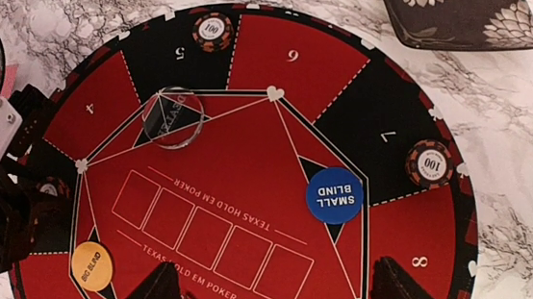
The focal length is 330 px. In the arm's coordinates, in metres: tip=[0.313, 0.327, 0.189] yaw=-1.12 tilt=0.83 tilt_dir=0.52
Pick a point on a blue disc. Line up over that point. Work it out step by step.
Blue disc: at (335, 194)
Going straight down, the gripper lands at: (290, 252)
Gap right in the picture ≈ 0.037 m
Gap up in the picture ≈ 0.047 m
Picture right, in the arm's axes = (cos(yaw), sin(yaw)) = (cos(-1.12), sin(-1.12)) = (0.436, -0.900)
Picture up, in the arm's axes = (-sin(yaw), cos(yaw)) = (0.900, 0.436)
Move = gap right · picture right + gap up · picture up = 0.037 · (0.436, -0.900) + 0.047 · (0.900, 0.436) = (0.058, -0.013) m
New position = tip + move = (0.313, 0.327) + (0.058, -0.013) = (0.371, 0.314) m
Distance to move = √(0.058² + (-0.013)²) = 0.059 m
Already lined up (within 0.02 m)? 0.059 ≥ 0.02, so no
